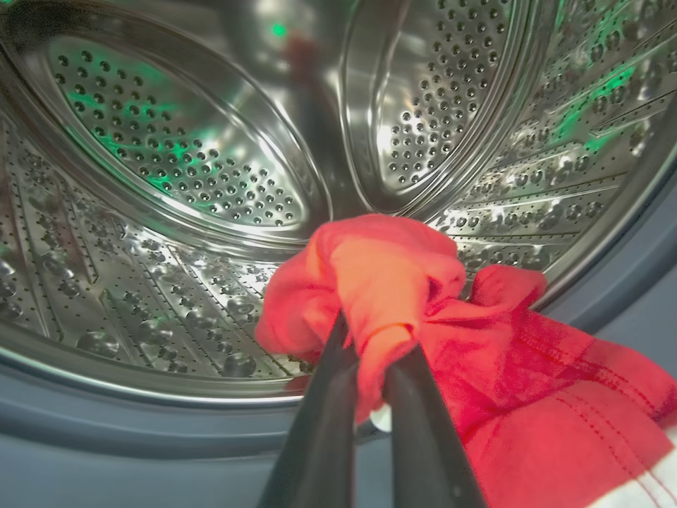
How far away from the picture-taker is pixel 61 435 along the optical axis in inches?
6.82

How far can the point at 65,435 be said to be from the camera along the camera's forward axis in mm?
174

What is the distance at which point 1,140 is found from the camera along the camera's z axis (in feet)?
0.85

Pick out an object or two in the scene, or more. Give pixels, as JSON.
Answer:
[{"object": "red garment", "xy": [541, 395]}, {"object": "drum", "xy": [188, 162]}]

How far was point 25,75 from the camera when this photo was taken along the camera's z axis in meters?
0.27

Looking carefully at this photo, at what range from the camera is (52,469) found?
0.16 m

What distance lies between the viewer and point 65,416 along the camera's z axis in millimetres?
181

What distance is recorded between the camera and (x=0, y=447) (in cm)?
15.4
